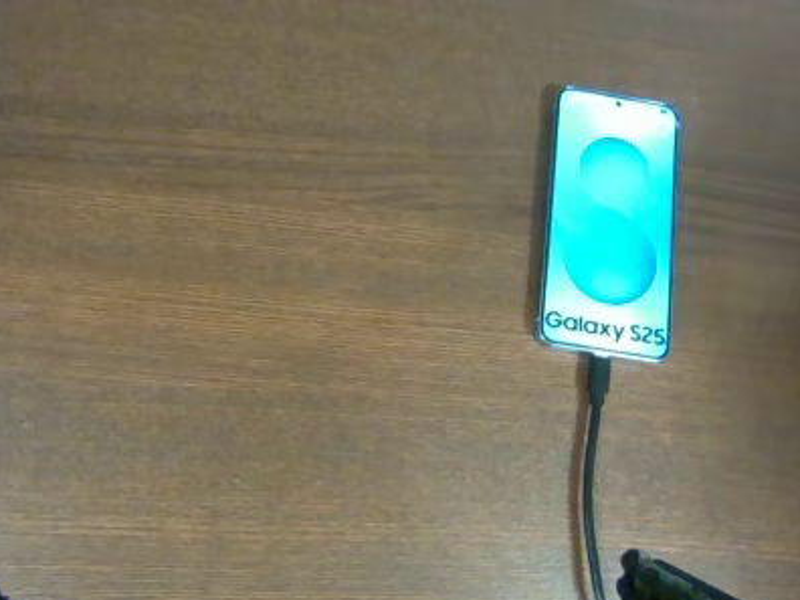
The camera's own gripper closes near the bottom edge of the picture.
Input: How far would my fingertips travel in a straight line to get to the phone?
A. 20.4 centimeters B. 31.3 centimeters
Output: B
